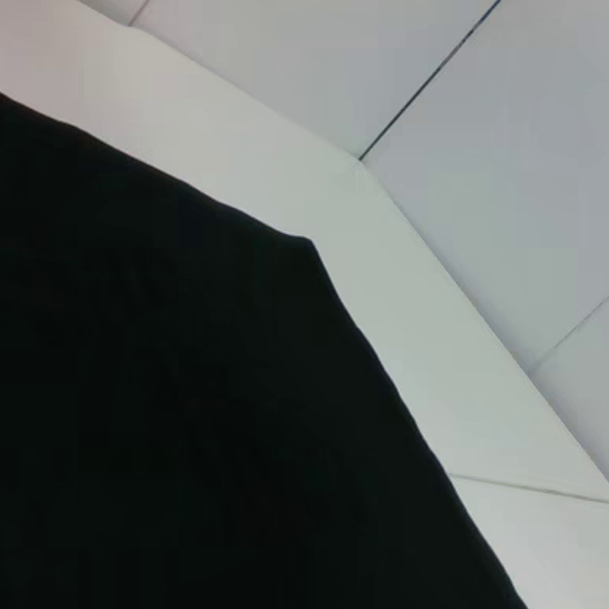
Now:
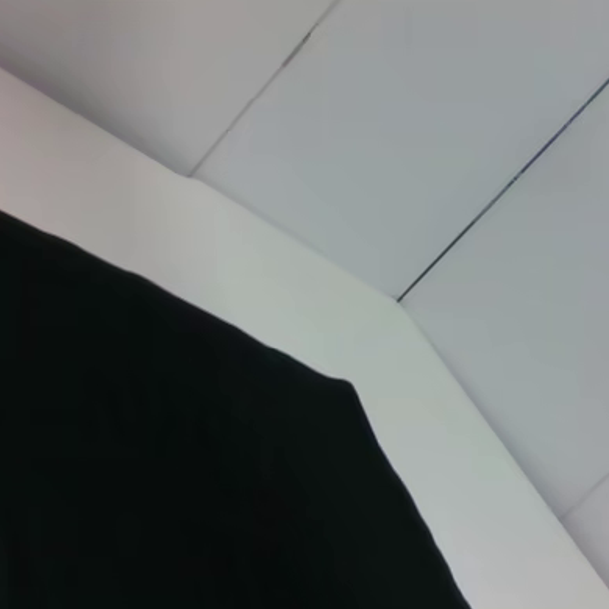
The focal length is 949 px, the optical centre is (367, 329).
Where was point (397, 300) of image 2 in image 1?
[358, 158]
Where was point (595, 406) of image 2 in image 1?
[563, 259]
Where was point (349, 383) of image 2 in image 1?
[308, 240]
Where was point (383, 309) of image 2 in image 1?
[343, 169]
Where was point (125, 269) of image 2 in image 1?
[60, 121]
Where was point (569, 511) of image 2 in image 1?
[536, 365]
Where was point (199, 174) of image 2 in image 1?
[140, 22]
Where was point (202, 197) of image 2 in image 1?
[144, 48]
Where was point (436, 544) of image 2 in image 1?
[401, 398]
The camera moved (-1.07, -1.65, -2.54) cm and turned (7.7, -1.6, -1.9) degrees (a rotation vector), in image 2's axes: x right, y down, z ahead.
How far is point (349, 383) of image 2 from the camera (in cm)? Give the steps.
In image 1: (308, 240)
Lens distortion: small
Corrected for the turn = (308, 240) rotated by (-7.7, 1.6, 1.9) degrees = (336, 366)
Parallax in y = 366 - 383 = -17 px
Pixels from centre = 366 - 329 = 37 px
Depth = (focal length * move down - pixels from centre * move ahead) / parallax = (949 * (-1.65) - 37 * (-2.54)) / (-17) = (-1565.85 - (-93.98)) / (-17) = -1471.87 / (-17) = 86.6 cm
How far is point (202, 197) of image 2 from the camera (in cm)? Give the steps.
In image 1: (144, 48)
Lens distortion: small
Corrected for the turn = (144, 48) rotated by (-7.7, 1.6, 1.9) degrees = (185, 177)
Parallax in y = 177 - 197 = -20 px
Pixels from centre = 177 - 329 = -152 px
Depth = (focal length * move down - pixels from centre * move ahead) / parallax = (949 * (-1.65) - (-152) * (-2.54)) / (-20) = (-1565.85 - 386.08) / (-20) = -1951.93 / (-20) = 97.6 cm
